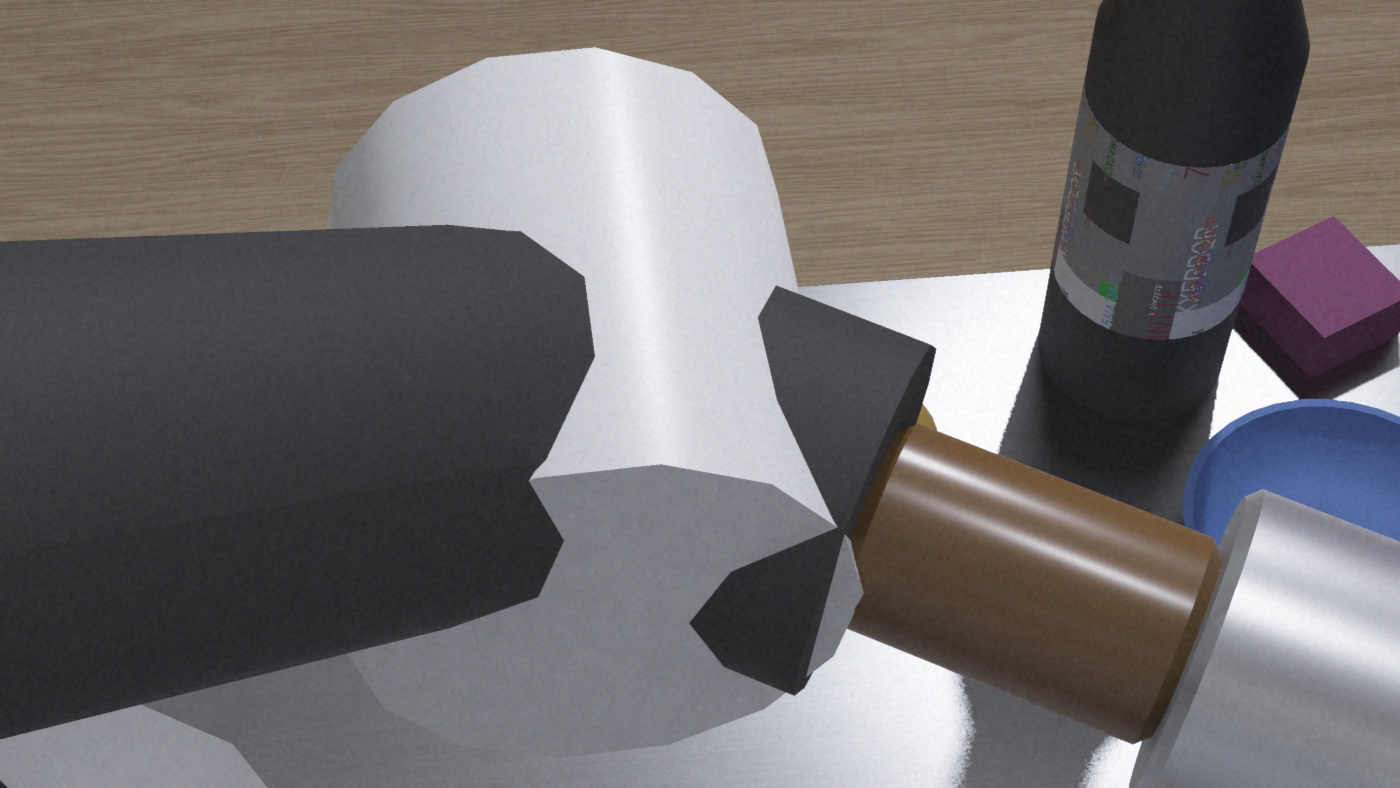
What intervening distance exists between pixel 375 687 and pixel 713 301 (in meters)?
0.110

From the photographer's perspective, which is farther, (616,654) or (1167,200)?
(1167,200)

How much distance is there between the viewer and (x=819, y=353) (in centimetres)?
50.3

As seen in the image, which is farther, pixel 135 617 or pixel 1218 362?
pixel 1218 362

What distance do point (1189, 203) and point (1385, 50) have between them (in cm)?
131.0

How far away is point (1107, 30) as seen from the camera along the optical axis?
0.666 meters

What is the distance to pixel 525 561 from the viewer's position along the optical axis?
473mm

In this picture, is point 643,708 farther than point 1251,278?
No

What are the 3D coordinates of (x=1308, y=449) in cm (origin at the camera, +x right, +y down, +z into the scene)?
(18.9, 1.7, 74.3)

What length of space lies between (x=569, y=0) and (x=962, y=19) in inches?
12.52

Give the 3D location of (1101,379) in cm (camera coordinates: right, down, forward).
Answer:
(12.6, -0.5, 75.1)

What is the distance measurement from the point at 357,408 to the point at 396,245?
53 mm

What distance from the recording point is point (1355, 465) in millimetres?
742

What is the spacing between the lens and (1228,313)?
2.412ft

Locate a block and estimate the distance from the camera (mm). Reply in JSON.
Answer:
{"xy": [1322, 296], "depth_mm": 768}

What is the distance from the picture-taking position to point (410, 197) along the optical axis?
1.708ft

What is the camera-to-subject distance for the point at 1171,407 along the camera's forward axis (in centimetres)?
75.9

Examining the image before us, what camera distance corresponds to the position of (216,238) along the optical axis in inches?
17.46
